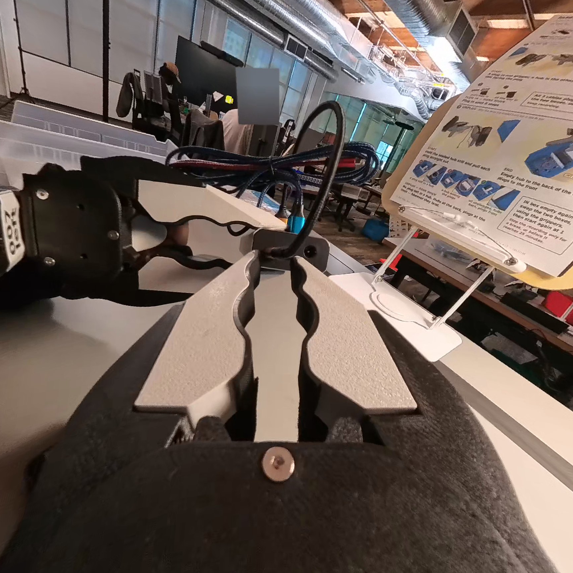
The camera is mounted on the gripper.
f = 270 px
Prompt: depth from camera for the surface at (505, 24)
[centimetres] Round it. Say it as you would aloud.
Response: four hundred eleven centimetres

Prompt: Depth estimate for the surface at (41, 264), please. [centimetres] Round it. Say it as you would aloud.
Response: sixteen centimetres

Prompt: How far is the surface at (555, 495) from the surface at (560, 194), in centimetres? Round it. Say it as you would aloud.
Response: thirty-six centimetres

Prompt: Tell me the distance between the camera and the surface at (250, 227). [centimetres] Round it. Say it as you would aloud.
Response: eighteen centimetres

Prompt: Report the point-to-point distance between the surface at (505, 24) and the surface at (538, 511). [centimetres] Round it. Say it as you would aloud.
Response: six hundred fifty-three centimetres

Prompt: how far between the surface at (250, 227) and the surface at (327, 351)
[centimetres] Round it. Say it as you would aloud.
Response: thirteen centimetres

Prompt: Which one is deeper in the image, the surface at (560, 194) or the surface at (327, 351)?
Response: the surface at (560, 194)

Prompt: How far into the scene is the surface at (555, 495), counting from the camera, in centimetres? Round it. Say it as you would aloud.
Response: twenty-eight centimetres

